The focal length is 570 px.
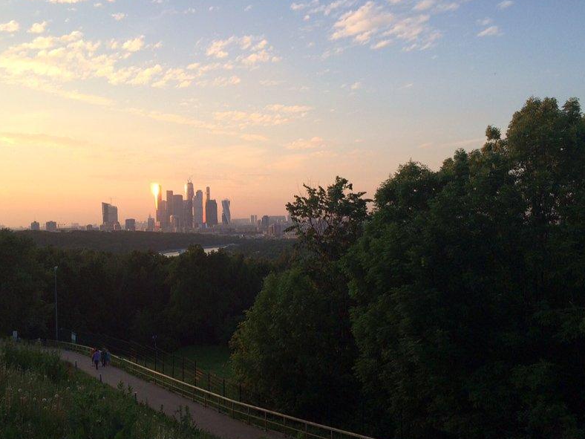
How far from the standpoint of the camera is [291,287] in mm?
26270

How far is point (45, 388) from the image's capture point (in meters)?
8.21

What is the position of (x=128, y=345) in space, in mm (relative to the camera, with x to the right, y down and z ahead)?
(-15389, 11876, 53043)

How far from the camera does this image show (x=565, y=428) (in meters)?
15.3

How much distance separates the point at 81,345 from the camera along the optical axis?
134 feet

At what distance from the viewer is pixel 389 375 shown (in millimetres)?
19788

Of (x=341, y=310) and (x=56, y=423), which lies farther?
(x=341, y=310)

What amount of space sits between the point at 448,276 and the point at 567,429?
5.73 metres

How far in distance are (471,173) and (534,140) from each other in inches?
103

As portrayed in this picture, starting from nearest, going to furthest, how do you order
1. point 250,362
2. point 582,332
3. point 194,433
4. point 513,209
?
point 194,433
point 582,332
point 513,209
point 250,362

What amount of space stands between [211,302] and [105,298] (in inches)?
542

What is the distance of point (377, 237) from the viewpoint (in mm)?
23354

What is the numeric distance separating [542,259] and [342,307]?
11.4 m

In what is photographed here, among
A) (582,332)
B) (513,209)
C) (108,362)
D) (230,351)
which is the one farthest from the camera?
(230,351)

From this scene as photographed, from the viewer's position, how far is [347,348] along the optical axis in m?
26.6

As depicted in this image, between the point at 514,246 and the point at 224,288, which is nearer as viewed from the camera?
the point at 514,246

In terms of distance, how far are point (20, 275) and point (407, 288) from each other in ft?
131

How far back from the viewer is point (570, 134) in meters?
19.3

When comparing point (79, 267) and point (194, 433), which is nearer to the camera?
point (194, 433)

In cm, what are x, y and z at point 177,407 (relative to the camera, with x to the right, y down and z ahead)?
(-456, 742, 2231)

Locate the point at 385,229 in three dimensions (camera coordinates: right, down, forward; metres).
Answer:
(3.46, 0.39, 21.52)

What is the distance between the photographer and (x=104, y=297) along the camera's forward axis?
2740 inches

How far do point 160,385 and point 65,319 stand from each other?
42.3 meters
